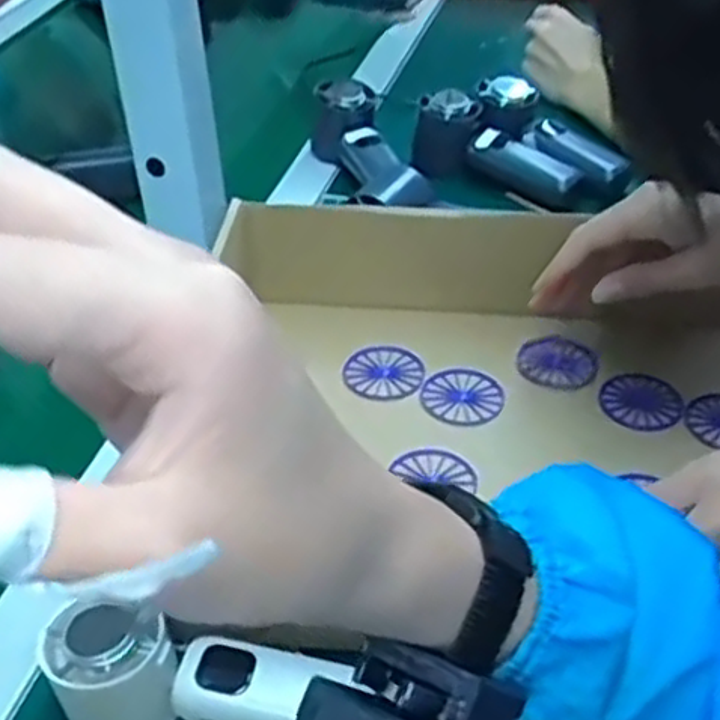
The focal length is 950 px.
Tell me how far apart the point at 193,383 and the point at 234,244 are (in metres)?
0.458

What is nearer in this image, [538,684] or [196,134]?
[538,684]

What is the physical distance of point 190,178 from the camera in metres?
0.577

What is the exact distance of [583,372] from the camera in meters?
0.614

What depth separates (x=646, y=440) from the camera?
0.558 meters

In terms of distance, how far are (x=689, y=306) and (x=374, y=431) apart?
0.230 metres

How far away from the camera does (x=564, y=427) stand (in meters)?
0.562

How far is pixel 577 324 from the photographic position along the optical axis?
654mm

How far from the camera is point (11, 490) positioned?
0.162 metres

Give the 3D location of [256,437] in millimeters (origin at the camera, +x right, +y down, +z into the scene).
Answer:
(-20, 15, 182)

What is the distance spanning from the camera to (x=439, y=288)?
649 millimetres

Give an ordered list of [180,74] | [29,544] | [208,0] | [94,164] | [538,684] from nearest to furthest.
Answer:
[29,544], [538,684], [180,74], [94,164], [208,0]

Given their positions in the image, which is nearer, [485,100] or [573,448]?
[573,448]

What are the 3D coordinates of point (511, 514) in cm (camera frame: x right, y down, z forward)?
(4.6, 4.7, 28.3)

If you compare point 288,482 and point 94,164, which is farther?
point 94,164

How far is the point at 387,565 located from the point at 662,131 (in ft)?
0.639

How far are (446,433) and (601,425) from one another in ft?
0.309

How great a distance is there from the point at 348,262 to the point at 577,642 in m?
0.413

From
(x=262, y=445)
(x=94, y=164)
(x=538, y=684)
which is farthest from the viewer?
(x=94, y=164)

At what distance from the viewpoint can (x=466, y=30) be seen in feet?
3.518

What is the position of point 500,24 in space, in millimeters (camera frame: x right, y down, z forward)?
(149, -348, 1041)

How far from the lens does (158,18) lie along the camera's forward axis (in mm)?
522

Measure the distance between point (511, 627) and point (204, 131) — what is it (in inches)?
15.80
